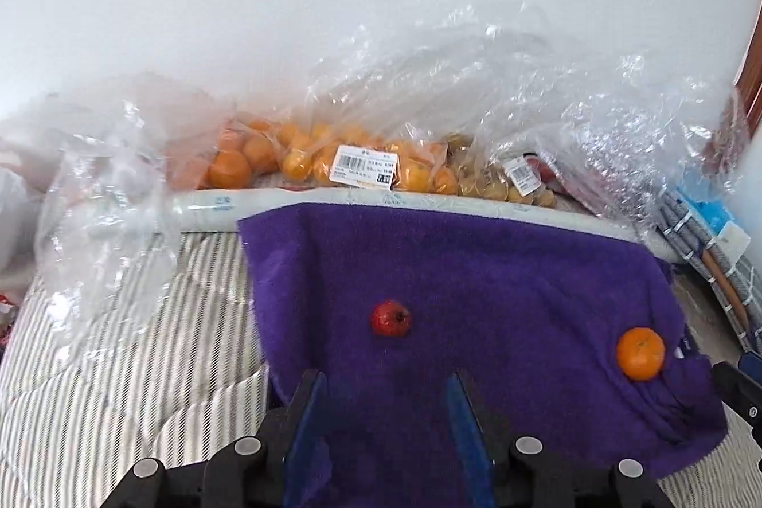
If you removed whichever of the mandarin at x=640, y=353 or the small red fruit at x=391, y=319 is further right in the image, which would remain? The small red fruit
Which direction, as seen by the camera, would carry the mandarin at x=640, y=353 away from the small red fruit at x=391, y=319 rather than toward it: left or right? Right
